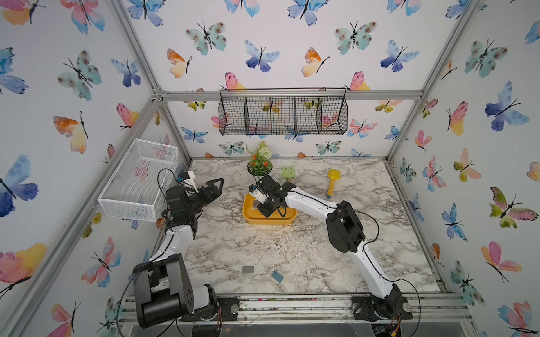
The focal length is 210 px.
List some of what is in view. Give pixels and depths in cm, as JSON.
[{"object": "teal eraser", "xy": [275, 274], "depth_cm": 83.0}, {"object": "yellow plastic storage box", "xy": [253, 216], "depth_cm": 99.6}, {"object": "grey flat eraser", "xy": [246, 269], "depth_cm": 85.2}, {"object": "yellow toy shovel", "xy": [334, 175], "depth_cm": 112.5}, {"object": "aluminium base rail", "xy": [431, 308], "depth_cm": 76.4}, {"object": "green toy rake", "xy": [289, 172], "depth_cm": 117.1}]
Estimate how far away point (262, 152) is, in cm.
103.3
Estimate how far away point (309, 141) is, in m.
1.194
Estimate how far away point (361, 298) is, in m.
0.770
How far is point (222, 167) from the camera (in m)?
1.196
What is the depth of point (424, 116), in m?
0.979
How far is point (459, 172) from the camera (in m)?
0.783
